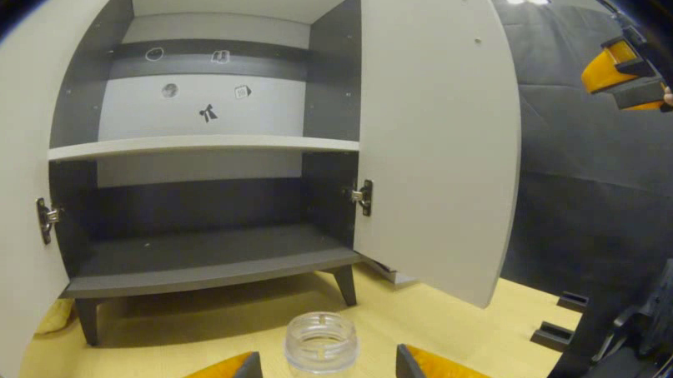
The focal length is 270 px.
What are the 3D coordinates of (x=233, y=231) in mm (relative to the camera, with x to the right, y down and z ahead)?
(-225, 103, 547)

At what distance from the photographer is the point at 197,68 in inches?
20.44

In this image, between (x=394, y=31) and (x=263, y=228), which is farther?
(x=263, y=228)

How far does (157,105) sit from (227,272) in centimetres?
45.8

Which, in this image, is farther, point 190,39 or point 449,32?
point 190,39

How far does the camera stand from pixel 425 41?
0.31m

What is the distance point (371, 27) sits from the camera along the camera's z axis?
1.361ft

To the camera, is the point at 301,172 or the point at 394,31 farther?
the point at 301,172

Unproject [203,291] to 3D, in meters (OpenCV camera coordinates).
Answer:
(-0.283, 0.240, 0.473)

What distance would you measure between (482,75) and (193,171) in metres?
0.58

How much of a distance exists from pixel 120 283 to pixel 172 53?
1.891 feet

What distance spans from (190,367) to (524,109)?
1.30 metres

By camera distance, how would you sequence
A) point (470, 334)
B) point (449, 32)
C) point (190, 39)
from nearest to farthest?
1. point (449, 32)
2. point (470, 334)
3. point (190, 39)

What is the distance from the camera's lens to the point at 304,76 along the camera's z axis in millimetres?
673

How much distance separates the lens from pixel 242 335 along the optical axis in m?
0.35

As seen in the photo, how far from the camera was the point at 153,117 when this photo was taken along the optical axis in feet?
1.58

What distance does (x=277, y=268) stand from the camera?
1.236ft

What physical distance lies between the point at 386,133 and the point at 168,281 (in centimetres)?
40.7

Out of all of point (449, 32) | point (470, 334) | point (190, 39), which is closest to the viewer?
point (449, 32)

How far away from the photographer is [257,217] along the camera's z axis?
2.084 feet

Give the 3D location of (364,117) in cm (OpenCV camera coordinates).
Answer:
(4.7, -13.9, 44.1)

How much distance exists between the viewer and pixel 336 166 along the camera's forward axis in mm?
518

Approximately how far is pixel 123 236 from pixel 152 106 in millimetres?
342
